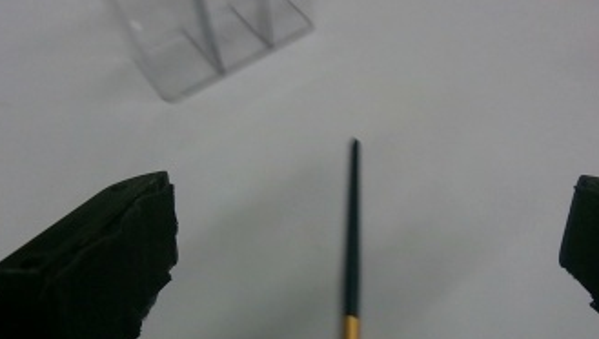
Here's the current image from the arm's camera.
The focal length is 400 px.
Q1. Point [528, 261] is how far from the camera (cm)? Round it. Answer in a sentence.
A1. Point [528, 261] is at a depth of 22 centimetres.

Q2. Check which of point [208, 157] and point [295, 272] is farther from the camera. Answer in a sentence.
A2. As for point [208, 157] and point [295, 272], the farther away is point [208, 157].

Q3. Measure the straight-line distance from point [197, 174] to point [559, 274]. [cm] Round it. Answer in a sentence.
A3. The real-world distance between point [197, 174] and point [559, 274] is approximately 22 centimetres.

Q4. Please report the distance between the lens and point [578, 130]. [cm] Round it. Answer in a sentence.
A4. From the lens, point [578, 130] is about 26 centimetres away.

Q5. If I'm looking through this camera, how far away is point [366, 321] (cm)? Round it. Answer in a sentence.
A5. The distance between the camera and point [366, 321] comes out to 20 centimetres.

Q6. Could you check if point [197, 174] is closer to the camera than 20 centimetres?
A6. no

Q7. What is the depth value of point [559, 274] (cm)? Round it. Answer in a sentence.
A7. Point [559, 274] is at a depth of 21 centimetres.

